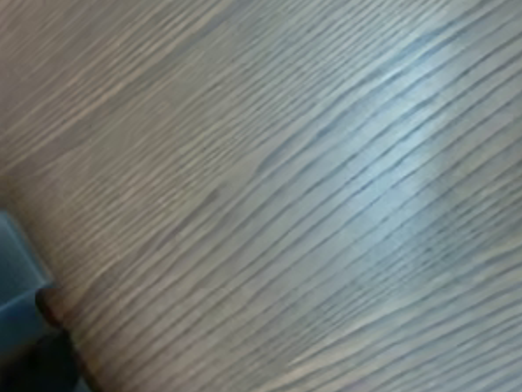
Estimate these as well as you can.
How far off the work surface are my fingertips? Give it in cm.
25.1
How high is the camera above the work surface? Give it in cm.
33.9
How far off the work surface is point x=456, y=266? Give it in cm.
0.0
